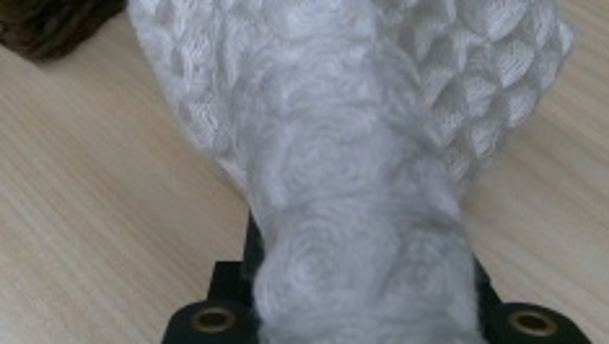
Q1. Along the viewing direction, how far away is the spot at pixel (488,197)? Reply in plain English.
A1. The depth of the spot at pixel (488,197) is 15.9 cm.

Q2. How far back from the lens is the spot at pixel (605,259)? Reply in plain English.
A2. Measured from the camera, the spot at pixel (605,259) is 15.1 cm away.

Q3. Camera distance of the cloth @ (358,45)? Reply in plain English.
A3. The distance between the lens and the cloth @ (358,45) is 7.8 cm.

